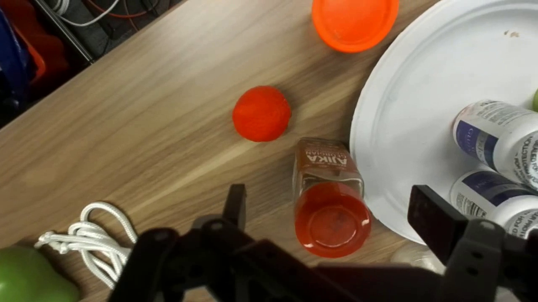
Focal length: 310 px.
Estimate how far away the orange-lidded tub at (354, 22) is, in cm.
19.1
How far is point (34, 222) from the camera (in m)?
0.321
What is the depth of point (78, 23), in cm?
129.3
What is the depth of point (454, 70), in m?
0.243
